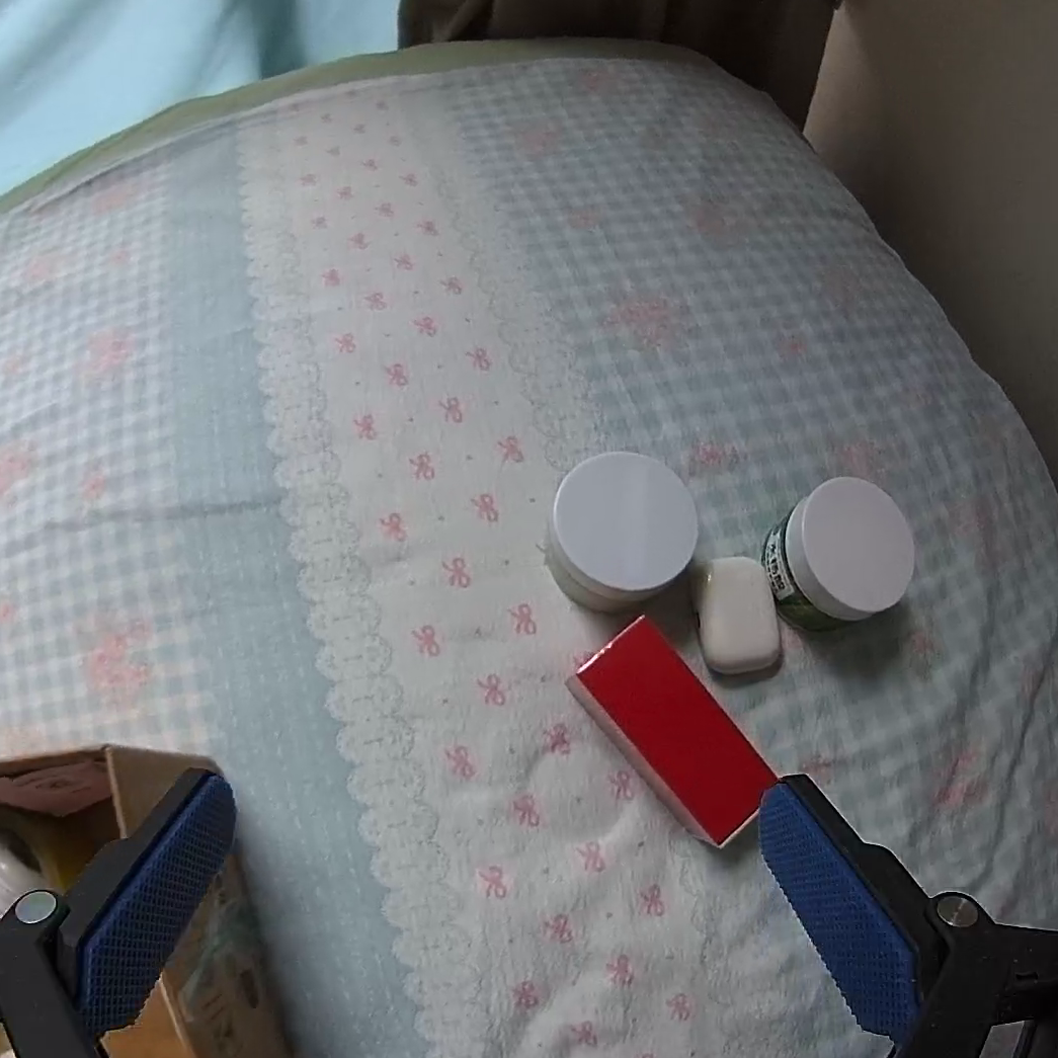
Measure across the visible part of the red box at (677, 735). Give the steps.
True size: about 4.7 cm
Endpoints: (636, 770), (718, 703)
Apparent size = sqrt((718 - 636)^2 + (770 - 703)^2) = 106 px
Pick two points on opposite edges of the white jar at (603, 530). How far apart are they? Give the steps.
True size: about 7.0 cm
Endpoints: (548, 520), (696, 547)
Apparent size = sqrt((696 - 548)^2 + (547 - 520)^2) = 150 px
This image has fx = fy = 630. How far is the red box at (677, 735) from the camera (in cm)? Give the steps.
Depth = focal length * true size / apparent size = 630 * 4.7 / 106 = 27.9 cm
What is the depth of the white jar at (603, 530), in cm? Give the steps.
Depth = focal length * true size / apparent size = 630 * 7.0 / 150 = 29.4 cm
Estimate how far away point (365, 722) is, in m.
0.298
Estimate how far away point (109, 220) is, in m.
0.383
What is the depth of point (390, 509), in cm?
32.2
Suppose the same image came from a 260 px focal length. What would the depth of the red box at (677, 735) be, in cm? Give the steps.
Depth = focal length * true size / apparent size = 260 * 4.7 / 106 = 11.5 cm
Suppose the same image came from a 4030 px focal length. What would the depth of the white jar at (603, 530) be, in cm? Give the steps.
Depth = focal length * true size / apparent size = 4030 * 7.0 / 150 = 188.1 cm
